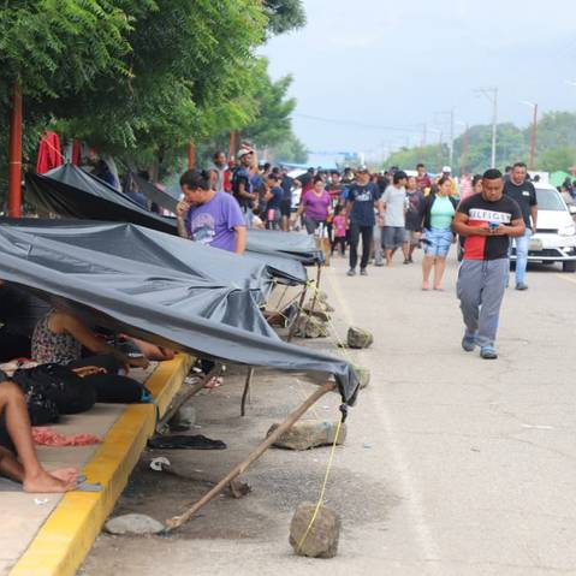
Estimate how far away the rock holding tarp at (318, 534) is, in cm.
569.5
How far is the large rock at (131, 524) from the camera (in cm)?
608.8
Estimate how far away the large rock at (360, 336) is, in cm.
1274.6
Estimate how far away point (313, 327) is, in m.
13.46
